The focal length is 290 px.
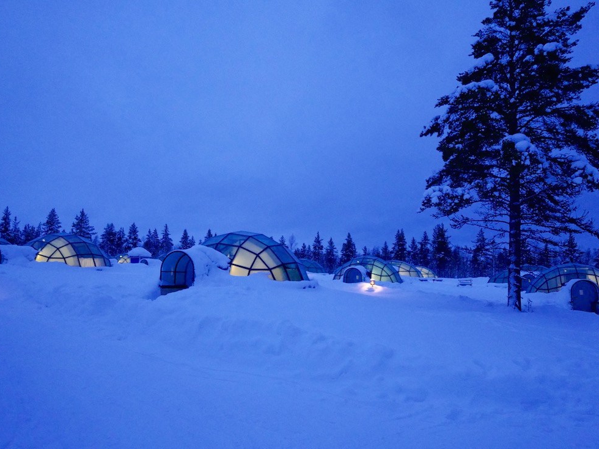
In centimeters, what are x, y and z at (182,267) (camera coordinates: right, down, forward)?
(-489, 179, 1183)

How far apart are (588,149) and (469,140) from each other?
349cm

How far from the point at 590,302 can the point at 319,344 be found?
1649 cm

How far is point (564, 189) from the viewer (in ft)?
31.3

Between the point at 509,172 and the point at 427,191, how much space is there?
2644 millimetres

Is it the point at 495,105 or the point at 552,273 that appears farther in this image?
the point at 552,273

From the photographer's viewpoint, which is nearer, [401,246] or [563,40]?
[563,40]

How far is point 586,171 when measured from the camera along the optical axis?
29.1 ft

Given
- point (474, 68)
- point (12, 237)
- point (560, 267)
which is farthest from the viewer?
point (12, 237)

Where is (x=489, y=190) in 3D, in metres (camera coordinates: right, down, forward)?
(6.79, -1.20, 10.52)

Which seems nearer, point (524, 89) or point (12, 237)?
point (524, 89)

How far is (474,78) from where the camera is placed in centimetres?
1084

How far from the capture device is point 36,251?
22.4 metres

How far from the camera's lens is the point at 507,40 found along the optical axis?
414 inches

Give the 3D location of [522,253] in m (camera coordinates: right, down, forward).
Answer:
(8.20, 1.07, 10.88)

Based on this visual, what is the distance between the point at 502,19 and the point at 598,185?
660 centimetres

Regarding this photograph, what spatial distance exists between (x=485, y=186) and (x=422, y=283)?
71.8 feet

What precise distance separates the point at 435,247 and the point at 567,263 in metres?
37.0

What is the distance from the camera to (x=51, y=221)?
2171 inches

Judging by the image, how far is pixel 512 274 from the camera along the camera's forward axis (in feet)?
32.8

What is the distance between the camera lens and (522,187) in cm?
1031

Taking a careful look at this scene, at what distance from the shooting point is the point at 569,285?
15158mm

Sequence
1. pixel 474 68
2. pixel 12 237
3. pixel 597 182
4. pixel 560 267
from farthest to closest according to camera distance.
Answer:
pixel 12 237 > pixel 560 267 > pixel 474 68 > pixel 597 182
